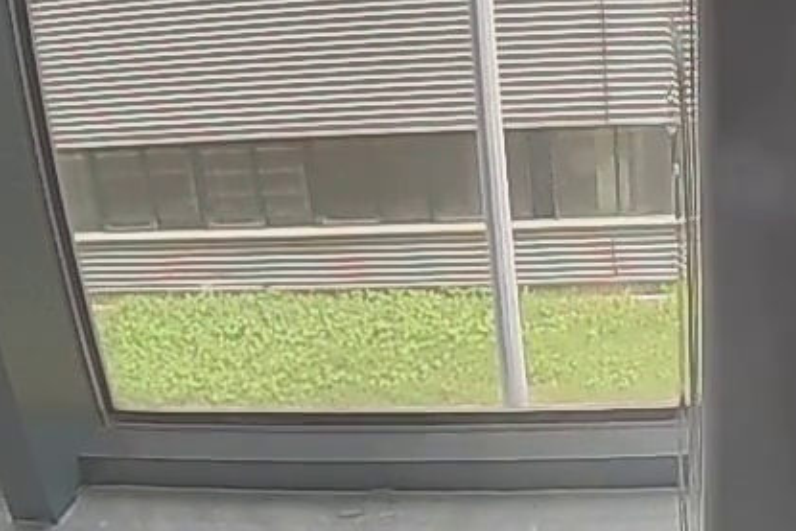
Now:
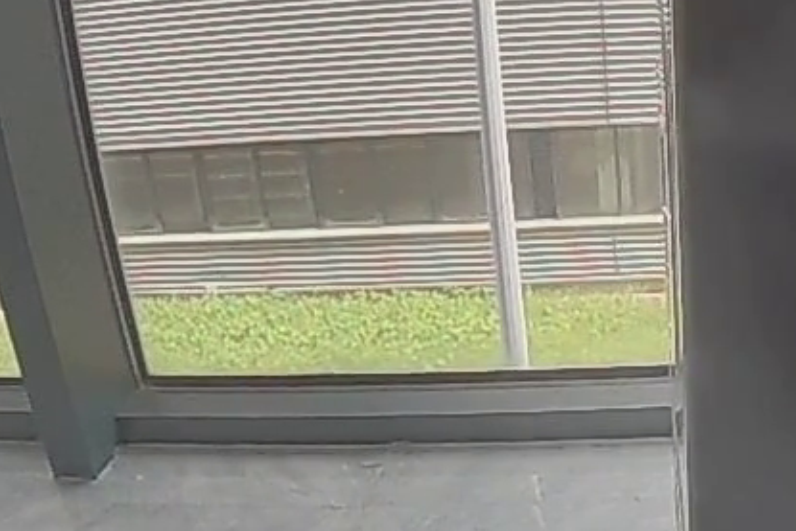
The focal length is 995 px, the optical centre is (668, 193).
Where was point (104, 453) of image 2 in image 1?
[66, 495]
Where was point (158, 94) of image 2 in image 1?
[125, 109]
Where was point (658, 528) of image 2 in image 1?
out of view
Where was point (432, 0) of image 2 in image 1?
out of view
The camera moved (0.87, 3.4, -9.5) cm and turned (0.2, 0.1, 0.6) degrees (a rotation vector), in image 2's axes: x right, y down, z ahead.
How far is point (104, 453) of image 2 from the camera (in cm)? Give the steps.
Match in image 1: (66, 495)
Lens distortion: too large to triangulate
Estimated depth ≈ 111.6 cm
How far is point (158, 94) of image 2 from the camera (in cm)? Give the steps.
Match in image 1: (125, 109)
Lens distortion: too large to triangulate
Estimated depth ≈ 110.0 cm
